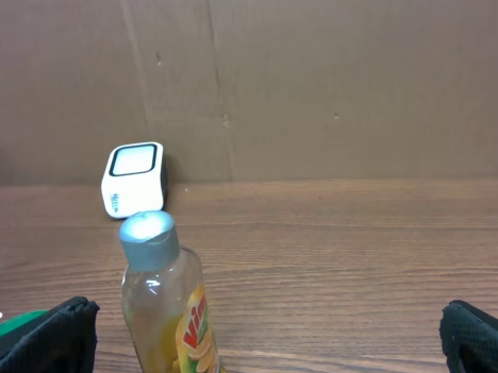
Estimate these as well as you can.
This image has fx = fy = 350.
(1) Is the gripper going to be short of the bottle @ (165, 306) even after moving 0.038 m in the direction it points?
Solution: Yep.
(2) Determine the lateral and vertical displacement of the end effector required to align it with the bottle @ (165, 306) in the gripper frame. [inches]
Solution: 2.6 in left, 3.0 in down.
